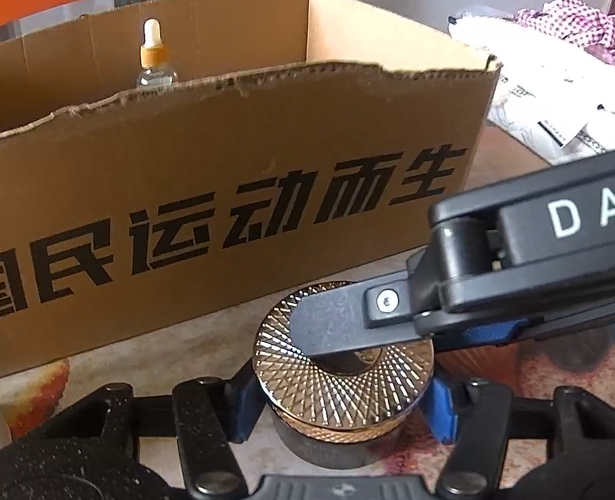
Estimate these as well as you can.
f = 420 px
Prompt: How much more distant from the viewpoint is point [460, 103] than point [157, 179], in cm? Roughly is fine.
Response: Point [460, 103] is farther by 3 cm.

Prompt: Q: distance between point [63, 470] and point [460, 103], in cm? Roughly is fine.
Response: About 19 cm apart.

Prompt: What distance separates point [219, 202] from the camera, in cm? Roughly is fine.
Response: Roughly 16 cm.

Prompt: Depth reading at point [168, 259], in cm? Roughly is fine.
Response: I'd say 16 cm.

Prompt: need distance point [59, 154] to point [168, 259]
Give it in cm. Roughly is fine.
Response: About 6 cm, straight-line.

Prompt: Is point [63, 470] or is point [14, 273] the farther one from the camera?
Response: Point [14, 273] is the farther one.

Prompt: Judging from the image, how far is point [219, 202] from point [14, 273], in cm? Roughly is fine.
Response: roughly 9 cm

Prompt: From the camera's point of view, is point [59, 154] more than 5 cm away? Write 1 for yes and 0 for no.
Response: 1

